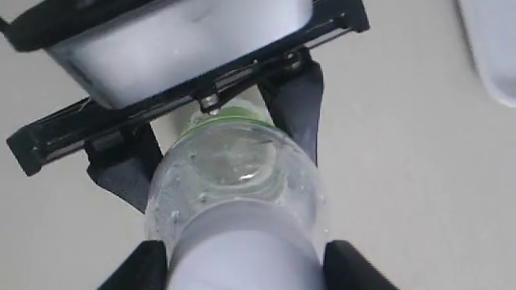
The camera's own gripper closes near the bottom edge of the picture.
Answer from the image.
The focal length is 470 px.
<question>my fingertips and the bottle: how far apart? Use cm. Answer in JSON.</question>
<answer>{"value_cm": 1.9}</answer>
